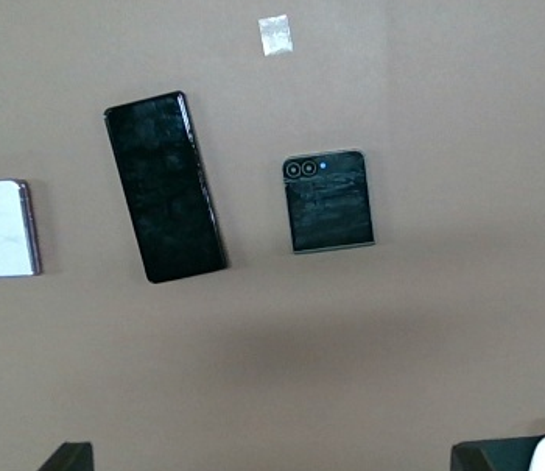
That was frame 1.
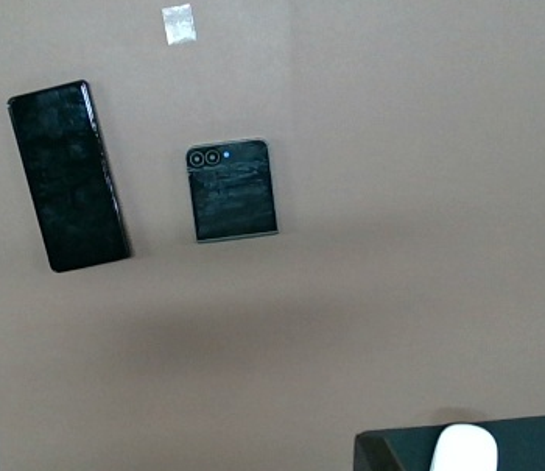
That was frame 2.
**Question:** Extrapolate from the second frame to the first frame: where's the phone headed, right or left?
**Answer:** right

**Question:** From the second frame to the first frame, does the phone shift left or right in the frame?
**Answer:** right

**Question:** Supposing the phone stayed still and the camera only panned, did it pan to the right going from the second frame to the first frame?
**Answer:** no

